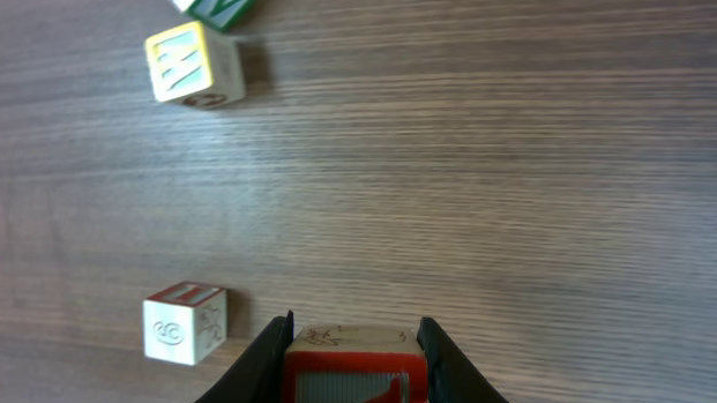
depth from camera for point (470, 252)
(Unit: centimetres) approximately 17.9 cm
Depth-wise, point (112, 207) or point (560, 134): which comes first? point (560, 134)
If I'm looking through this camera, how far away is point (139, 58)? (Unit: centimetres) approximately 20.5 cm
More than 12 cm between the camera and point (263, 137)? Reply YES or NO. YES
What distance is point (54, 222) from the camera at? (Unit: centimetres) approximately 22.9 cm
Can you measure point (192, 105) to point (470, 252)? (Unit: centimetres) approximately 15.4 cm
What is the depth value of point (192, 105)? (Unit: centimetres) approximately 18.5 cm
